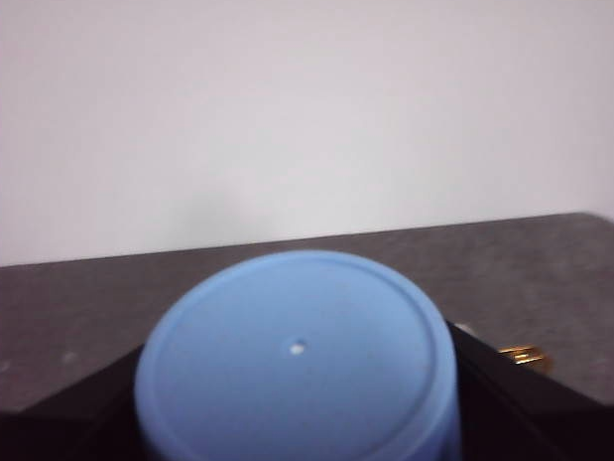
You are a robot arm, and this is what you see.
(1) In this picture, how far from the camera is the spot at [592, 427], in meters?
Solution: about 0.062 m
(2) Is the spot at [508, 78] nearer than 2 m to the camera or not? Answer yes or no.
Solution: yes
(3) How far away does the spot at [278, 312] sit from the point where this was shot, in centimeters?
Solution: about 9.1 cm
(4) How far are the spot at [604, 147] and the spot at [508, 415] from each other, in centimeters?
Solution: about 95.8 cm
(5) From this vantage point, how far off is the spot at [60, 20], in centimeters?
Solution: about 51.9 cm
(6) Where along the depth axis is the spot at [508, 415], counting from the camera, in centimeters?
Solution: about 8.3 cm
